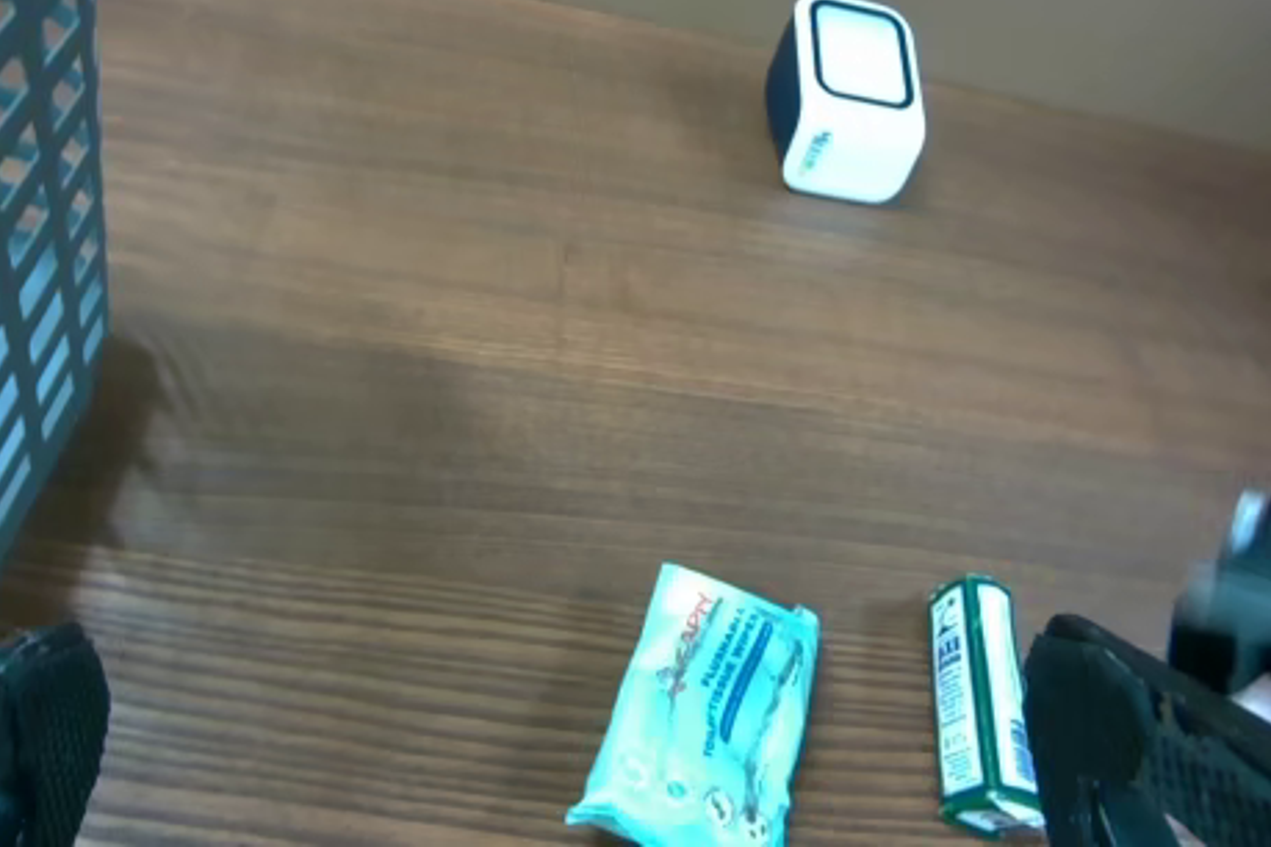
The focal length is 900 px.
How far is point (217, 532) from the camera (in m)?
0.36
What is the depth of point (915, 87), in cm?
59.6
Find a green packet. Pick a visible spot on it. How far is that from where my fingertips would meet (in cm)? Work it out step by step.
Where the fingertips would meet: at (563, 669), depth ≈ 9.5 cm
Green packet: at (693, 768), depth ≈ 31.1 cm
Forward = object depth − fingertip depth = 31.1 − 9.5 = 21.6 cm
Right of the fingertips ≈ 4.3 cm
Down from the fingertips ≈ 11.1 cm
Distance = √(forward² + right² + down²) = √(21.6² + 4.3² + 11.1²) = 24.7 cm
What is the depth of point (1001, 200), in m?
0.66
